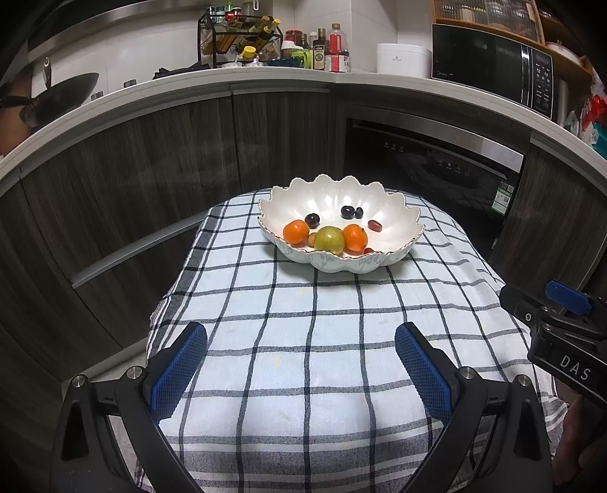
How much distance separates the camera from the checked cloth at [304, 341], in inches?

Looks like 10.3 inches.

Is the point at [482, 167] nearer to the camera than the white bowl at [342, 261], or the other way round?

That's the white bowl at [342, 261].

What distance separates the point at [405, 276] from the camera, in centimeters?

Close to 34.7 centimeters.

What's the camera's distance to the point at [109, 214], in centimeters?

About 41.9 centimeters from the camera.

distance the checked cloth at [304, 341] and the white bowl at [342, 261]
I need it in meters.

Straight line: 0.110 meters.

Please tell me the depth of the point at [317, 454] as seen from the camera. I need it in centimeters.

Around 15.6 centimeters.

